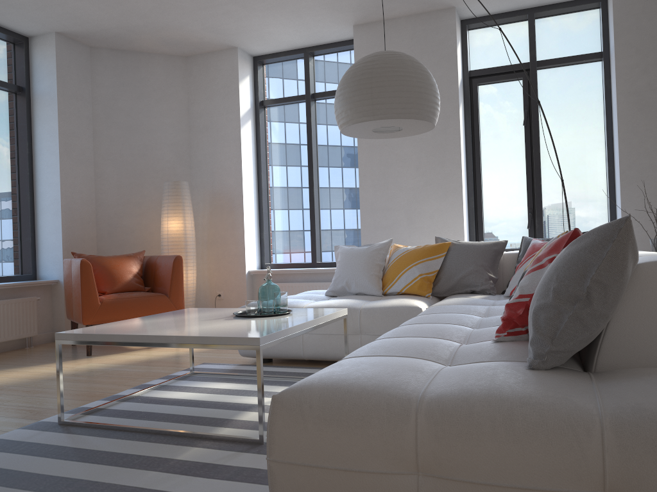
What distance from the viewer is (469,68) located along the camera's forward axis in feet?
18.6

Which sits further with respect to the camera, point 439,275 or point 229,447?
point 439,275

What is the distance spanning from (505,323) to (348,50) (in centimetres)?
474

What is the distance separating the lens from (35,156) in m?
5.59

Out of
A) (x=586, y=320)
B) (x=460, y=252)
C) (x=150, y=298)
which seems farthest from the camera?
(x=150, y=298)

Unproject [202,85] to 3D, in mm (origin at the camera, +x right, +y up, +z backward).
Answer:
(-1384, 1765, -6247)

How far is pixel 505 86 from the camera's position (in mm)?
5555

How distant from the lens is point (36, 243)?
18.4ft

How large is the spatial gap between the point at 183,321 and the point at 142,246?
3.39 meters

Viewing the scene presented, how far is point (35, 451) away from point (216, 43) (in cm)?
470

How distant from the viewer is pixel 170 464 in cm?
212

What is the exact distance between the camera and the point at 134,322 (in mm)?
3001

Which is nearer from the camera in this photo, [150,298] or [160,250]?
[150,298]

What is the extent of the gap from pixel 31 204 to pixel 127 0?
2.18 meters

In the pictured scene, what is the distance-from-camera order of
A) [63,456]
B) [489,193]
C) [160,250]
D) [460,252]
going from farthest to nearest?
[160,250] → [489,193] → [460,252] → [63,456]

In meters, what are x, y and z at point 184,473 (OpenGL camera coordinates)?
(-0.51, -0.81, -2.02)

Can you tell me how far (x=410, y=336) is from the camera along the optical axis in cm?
234

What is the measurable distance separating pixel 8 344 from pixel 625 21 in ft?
19.7

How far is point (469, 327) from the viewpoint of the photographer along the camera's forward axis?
104 inches

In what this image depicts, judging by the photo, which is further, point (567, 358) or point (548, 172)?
point (548, 172)

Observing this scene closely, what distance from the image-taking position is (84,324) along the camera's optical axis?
458 centimetres

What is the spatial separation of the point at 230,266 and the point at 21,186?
218 centimetres

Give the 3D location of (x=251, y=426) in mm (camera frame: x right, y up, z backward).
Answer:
(-342, -809, -2540)
